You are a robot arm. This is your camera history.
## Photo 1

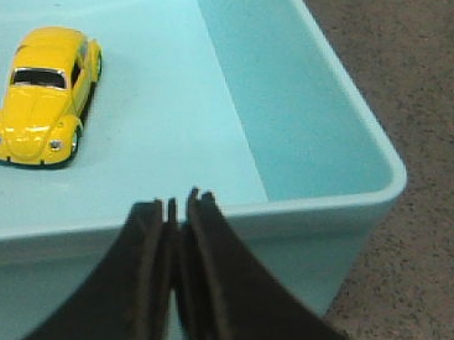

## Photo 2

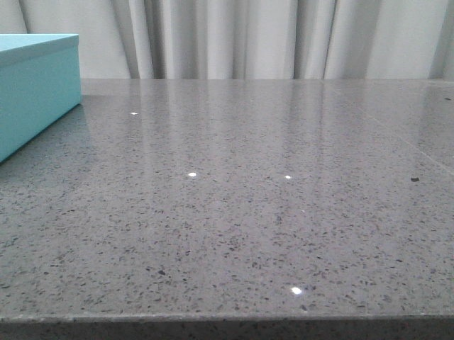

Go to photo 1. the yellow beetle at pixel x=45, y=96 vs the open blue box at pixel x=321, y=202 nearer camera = open blue box
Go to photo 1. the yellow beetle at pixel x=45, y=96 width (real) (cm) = 4.5
